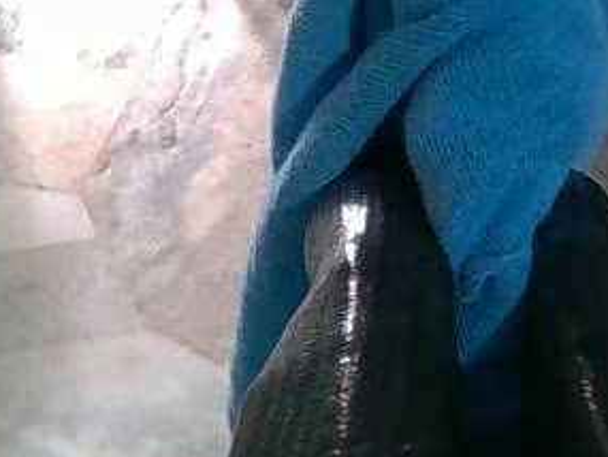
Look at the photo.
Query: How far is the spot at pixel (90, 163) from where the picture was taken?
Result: Approx. 103.5 cm.
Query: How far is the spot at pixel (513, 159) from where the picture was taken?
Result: Approx. 7.2 cm.
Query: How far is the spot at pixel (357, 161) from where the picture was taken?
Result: Approx. 8.3 cm.
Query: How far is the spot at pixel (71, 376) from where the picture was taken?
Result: Approx. 88.6 cm.
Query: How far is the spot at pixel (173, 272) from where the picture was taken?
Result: Approx. 93.4 cm.
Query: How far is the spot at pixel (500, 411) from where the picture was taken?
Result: Approx. 7.0 cm.
